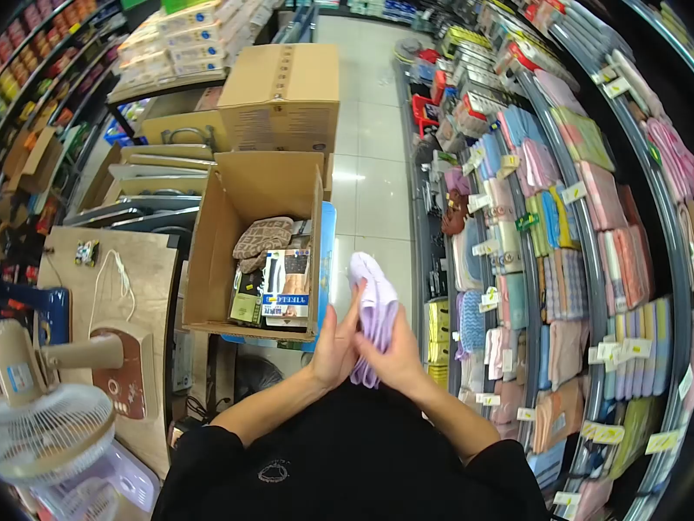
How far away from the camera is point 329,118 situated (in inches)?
31.71

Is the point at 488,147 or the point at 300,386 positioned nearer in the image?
the point at 300,386

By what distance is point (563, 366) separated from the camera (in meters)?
0.52

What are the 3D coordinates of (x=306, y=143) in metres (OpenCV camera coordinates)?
(-0.153, -0.441, 0.930)

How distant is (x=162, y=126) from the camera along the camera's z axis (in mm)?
1026

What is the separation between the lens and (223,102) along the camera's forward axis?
0.71m

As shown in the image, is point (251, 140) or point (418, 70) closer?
point (251, 140)

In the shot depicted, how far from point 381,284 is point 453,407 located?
0.22m

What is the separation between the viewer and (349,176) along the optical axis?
67.13 inches

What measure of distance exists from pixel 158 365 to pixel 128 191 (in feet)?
3.37

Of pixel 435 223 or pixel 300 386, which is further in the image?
pixel 435 223

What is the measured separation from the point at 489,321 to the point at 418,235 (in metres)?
0.78

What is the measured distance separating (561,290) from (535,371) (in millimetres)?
242

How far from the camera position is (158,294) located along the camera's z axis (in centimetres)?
59.7

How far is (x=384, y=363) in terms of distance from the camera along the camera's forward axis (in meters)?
0.34

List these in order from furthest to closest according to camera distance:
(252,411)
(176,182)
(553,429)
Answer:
(176,182)
(553,429)
(252,411)

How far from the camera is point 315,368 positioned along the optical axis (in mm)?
330

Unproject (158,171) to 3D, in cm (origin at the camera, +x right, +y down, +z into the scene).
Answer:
(-89.7, -42.0, 98.4)

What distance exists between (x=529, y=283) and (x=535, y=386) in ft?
1.02

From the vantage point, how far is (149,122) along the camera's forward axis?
1003mm

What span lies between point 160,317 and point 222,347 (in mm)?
698

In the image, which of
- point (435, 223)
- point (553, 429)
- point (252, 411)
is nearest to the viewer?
point (252, 411)

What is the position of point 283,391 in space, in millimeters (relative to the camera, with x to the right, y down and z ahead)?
(-89, 187, 341)
